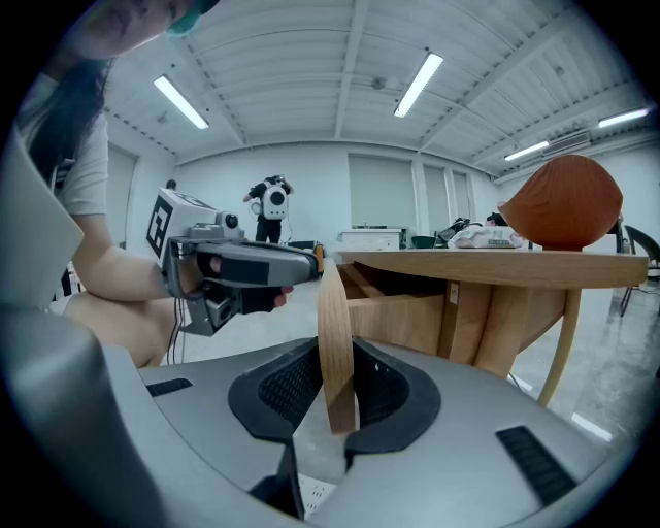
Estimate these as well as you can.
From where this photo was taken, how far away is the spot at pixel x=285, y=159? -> about 2.71 metres
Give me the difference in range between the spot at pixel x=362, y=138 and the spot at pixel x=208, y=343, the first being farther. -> about 2.03 metres
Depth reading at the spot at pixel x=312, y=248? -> about 2.76 metres
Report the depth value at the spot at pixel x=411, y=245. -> about 3.38 metres
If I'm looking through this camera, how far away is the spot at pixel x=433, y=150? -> about 2.81 metres
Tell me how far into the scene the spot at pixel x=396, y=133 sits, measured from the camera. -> about 2.58 metres
